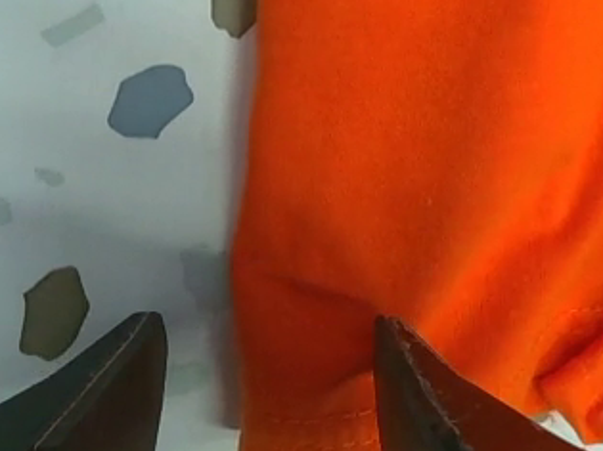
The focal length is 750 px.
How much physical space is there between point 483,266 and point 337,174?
0.133ft

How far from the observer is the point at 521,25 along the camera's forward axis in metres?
0.137

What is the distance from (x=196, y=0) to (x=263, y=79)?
0.060 ft

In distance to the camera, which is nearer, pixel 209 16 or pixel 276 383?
pixel 209 16

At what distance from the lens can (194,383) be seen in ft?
0.529

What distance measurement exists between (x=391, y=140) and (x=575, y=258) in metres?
0.057

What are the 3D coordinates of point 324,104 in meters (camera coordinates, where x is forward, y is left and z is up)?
(0.137, -0.004, 0.022)

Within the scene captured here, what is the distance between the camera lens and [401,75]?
0.137 meters

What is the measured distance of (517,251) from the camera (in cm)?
16.3

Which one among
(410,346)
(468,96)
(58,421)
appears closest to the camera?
(58,421)

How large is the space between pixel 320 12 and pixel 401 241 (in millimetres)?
48

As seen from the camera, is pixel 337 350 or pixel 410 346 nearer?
pixel 410 346

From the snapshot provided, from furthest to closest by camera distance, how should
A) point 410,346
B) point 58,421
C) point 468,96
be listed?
point 468,96, point 410,346, point 58,421

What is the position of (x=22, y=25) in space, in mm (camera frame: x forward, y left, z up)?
(120, 45, 32)

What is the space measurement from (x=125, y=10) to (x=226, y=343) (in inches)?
2.84

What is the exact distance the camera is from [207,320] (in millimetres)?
156

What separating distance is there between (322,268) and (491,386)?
5.3cm

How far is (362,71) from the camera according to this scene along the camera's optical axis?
13.6 cm

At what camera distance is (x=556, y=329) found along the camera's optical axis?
18.0cm

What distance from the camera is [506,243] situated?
160 mm

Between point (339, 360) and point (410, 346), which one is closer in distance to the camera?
point (410, 346)

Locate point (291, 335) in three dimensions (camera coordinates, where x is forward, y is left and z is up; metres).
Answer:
(0.153, 0.002, -0.022)

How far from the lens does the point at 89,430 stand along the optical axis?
0.308ft
